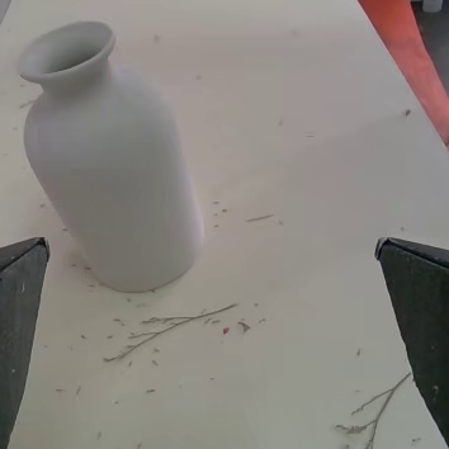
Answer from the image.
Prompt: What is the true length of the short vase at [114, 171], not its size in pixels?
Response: Approximately 14.5 cm.

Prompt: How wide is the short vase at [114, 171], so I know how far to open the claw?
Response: Close to 7.1 cm.

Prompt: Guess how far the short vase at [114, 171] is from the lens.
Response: About 22.6 cm from the camera.

